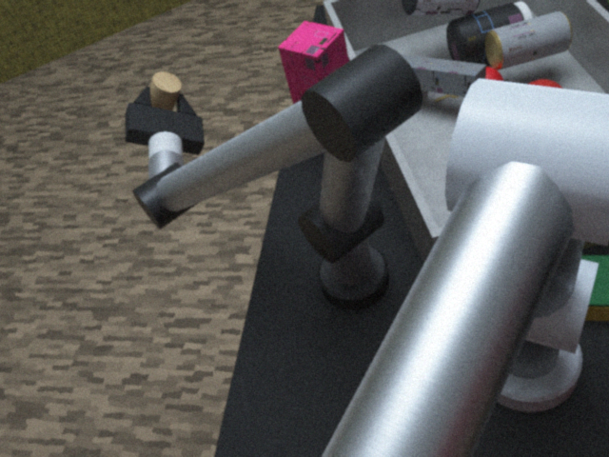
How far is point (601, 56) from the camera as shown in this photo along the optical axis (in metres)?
1.011

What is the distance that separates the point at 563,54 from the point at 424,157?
0.341 metres

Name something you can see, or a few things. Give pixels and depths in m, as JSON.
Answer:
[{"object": "cylinder", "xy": [165, 90], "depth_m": 1.083}, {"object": "can", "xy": [528, 40], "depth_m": 0.995}]

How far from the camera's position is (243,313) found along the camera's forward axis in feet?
6.587

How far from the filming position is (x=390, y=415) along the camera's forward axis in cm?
32.8

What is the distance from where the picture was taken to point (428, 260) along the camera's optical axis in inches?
15.17

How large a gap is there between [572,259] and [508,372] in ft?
0.586

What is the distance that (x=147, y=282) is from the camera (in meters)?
2.172

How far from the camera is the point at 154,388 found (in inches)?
74.62

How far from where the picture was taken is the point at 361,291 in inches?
33.03

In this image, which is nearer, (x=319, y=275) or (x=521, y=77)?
(x=319, y=275)

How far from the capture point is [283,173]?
41.90 inches

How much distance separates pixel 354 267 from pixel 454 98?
441 millimetres

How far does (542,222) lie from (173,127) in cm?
79.5

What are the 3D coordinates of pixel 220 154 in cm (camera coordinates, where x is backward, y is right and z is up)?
(-75.4, -10.2, 8.9)

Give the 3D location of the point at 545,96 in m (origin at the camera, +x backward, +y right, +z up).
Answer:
(-0.391, 0.151, 0.082)

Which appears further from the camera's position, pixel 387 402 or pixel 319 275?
pixel 319 275

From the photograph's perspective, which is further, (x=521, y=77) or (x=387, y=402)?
(x=521, y=77)
